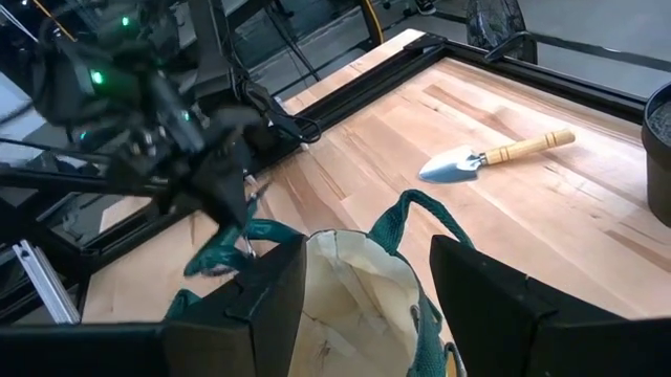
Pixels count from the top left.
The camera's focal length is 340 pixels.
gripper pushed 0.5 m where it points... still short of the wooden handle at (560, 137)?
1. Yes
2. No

2.

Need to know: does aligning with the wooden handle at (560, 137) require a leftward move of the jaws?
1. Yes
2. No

2.

